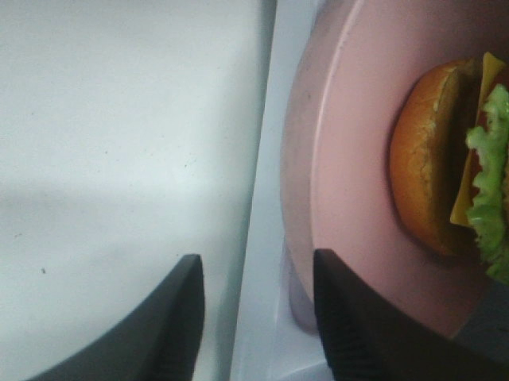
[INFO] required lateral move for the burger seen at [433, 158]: right
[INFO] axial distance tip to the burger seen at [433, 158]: 8.8 centimeters
